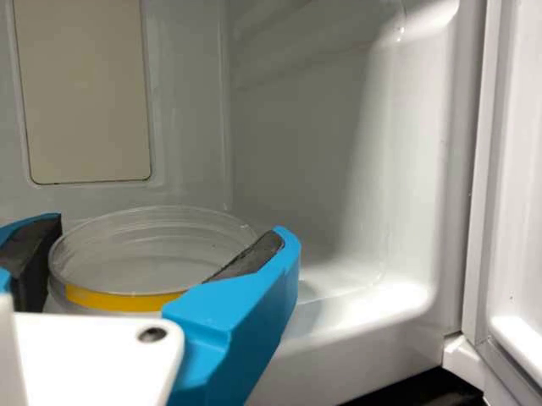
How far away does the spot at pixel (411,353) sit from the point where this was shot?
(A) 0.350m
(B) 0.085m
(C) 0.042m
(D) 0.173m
D
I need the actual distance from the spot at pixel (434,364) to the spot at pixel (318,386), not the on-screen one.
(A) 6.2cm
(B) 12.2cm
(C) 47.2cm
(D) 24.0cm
A
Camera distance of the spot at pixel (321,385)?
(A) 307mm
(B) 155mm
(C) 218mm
B
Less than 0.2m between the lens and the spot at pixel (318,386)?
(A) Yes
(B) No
A
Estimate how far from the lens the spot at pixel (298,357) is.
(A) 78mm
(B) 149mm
B
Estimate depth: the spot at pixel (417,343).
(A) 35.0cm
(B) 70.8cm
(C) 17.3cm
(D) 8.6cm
C
